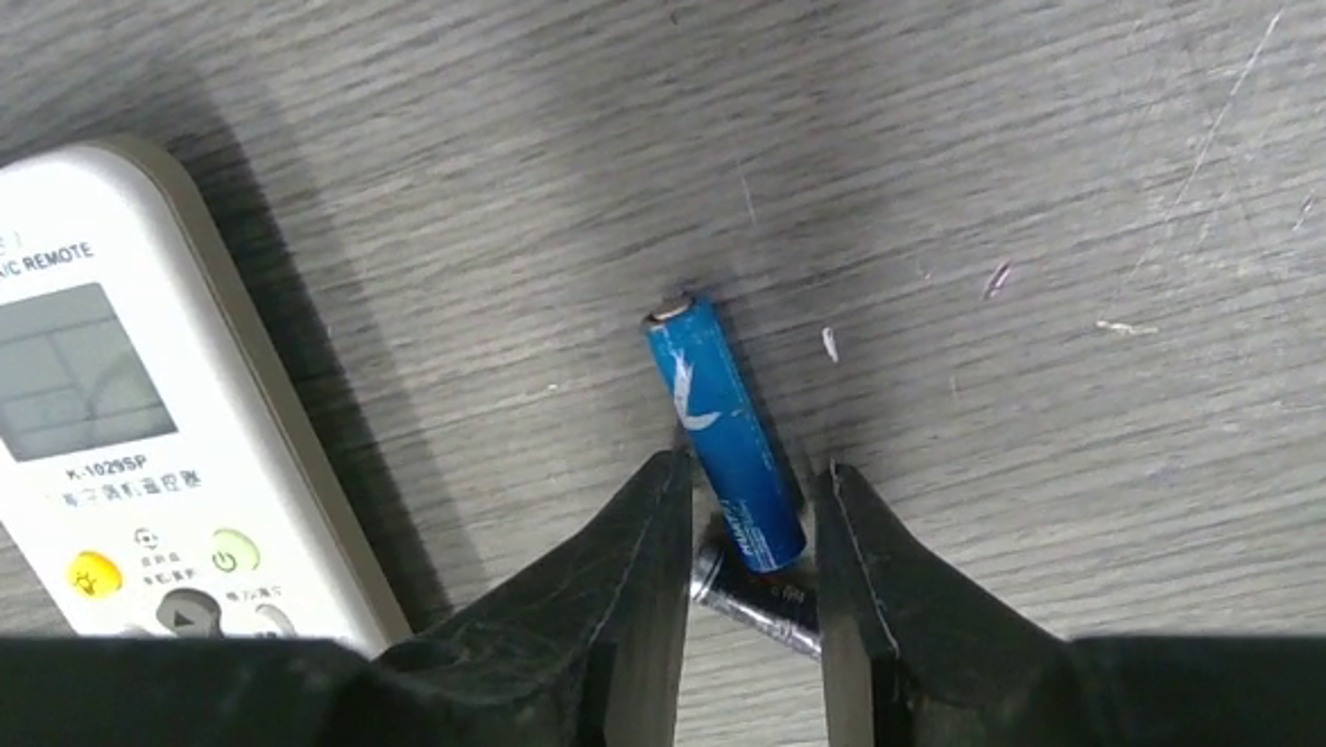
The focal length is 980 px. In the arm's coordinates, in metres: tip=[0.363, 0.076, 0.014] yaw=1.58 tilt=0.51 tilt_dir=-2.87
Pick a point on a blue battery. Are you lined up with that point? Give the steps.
Blue battery: at (725, 422)
Spot straight below the gripper: (750, 480)
Error right in the picture ≈ -0.003 m
Error up in the picture ≈ 0.012 m
Picture right, in the arm's axes = (cos(yaw), sin(yaw)) = (cos(1.58), sin(1.58)) = (-0.009, 1.000)
Picture up, in the arm's axes = (-sin(yaw), cos(yaw)) = (-1.000, -0.009)
Move = error right × picture right + error up × picture up = -0.003 × (-0.009, 1.000) + 0.012 × (-1.000, -0.009) = (-0.012, -0.003) m
New position = tip + move = (0.363, 0.076) + (-0.012, -0.003) = (0.351, 0.073) m
Length of the move = √((-0.012)² + (-0.003)²) = 0.012 m
Lined up (within 0.02 m)? 0.012 < 0.02, so yes
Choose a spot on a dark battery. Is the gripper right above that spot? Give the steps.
Dark battery: at (765, 607)
Spot straight below the gripper: (750, 480)
Error right in the picture ≈ 0.003 m
Error up in the picture ≈ -0.020 m
Picture right, in the arm's axes = (cos(yaw), sin(yaw)) = (cos(1.58), sin(1.58)) = (-0.009, 1.000)
Picture up, in the arm's axes = (-sin(yaw), cos(yaw)) = (-1.000, -0.009)
Move = error right × picture right + error up × picture up = 0.003 × (-0.009, 1.000) + (-0.020) × (-1.000, -0.009) = (0.020, 0.003) m
New position = tip + move = (0.363, 0.076) + (0.020, 0.003) = (0.383, 0.079) m
Length of the move = √(0.020² + 0.003²) = 0.02022 m
Lined up (within 0.02 m)? 0.02022 ≥ 0.02, so no
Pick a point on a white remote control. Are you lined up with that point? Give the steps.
White remote control: at (123, 410)
Spot straight below the gripper: (750, 480)
Error right in the picture ≈ -0.084 m
Error up in the picture ≈ 0.016 m
Picture right, in the arm's axes = (cos(yaw), sin(yaw)) = (cos(1.58), sin(1.58)) = (-0.009, 1.000)
Picture up, in the arm's axes = (-sin(yaw), cos(yaw)) = (-1.000, -0.009)
Move = error right × picture right + error up × picture up = -0.084 × (-0.009, 1.000) + 0.016 × (-1.000, -0.009) = (-0.015, -0.084) m
New position = tip + move = (0.363, 0.076) + (-0.015, -0.084) = (0.348, -0.008) m
Length of the move = √((-0.015)² + (-0.084)²) = 0.085 m
Lined up (within 0.02 m)? 0.085 ≥ 0.02, so no
